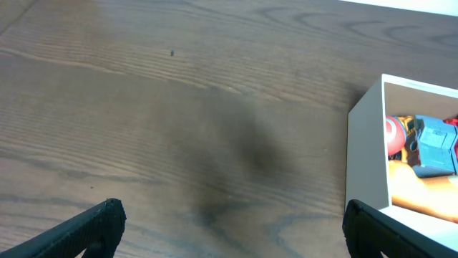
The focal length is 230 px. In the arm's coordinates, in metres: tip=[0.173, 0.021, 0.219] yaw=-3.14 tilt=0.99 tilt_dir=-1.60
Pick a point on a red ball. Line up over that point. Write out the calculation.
Red ball: at (396, 135)
Where the gripper would land: (221, 249)
Gap right in the picture ~ 0.234 m
Gap up in the picture ~ 0.135 m
Picture right, in the arm's axes = (cos(yaw), sin(yaw)) = (cos(-3.14), sin(-3.14)) = (-1.000, -0.002)
Picture up, in the arm's axes = (-sin(yaw), cos(yaw)) = (0.002, -1.000)
Move = gap right * picture right + gap up * picture up = 0.234 * (-1.000, -0.002) + 0.135 * (0.002, -1.000) = (-0.234, -0.135) m
New position = tip + move = (0.173, 0.021) + (-0.234, -0.135) = (-0.061, -0.114) m
Distance to move = sqrt((-0.234)**2 + (-0.135)**2) = 0.270 m
Lined up already (within 0.02 m)? 0.270 >= 0.02, so no
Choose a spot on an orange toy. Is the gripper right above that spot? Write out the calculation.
Orange toy: at (426, 196)
Where the gripper would land: (221, 249)
Gap right in the picture ~ 0.246 m
Gap up in the picture ~ 0.055 m
Picture right, in the arm's axes = (cos(yaw), sin(yaw)) = (cos(-3.14), sin(-3.14)) = (-1.000, -0.002)
Picture up, in the arm's axes = (-sin(yaw), cos(yaw)) = (0.002, -1.000)
Move = gap right * picture right + gap up * picture up = 0.246 * (-1.000, -0.002) + 0.055 * (0.002, -1.000) = (-0.246, -0.055) m
New position = tip + move = (0.173, 0.021) + (-0.246, -0.055) = (-0.073, -0.034) m
Distance to move = sqrt((-0.246)**2 + (-0.055)**2) = 0.252 m
Lined up (within 0.02 m)? 0.252 >= 0.02, so no
